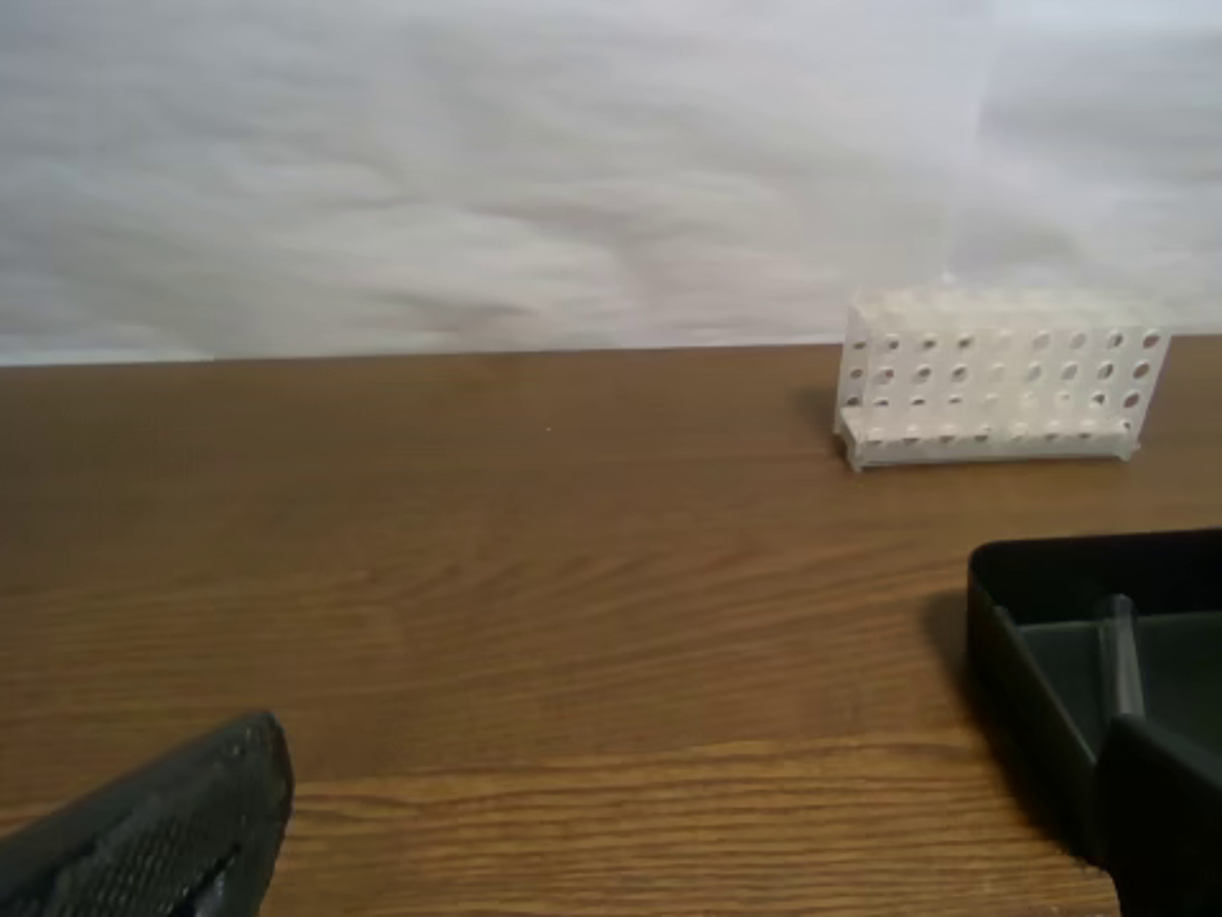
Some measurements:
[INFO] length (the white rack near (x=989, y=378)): 18.0 cm.
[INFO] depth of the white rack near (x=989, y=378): 46.2 cm.
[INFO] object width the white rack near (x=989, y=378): 9.8 cm.
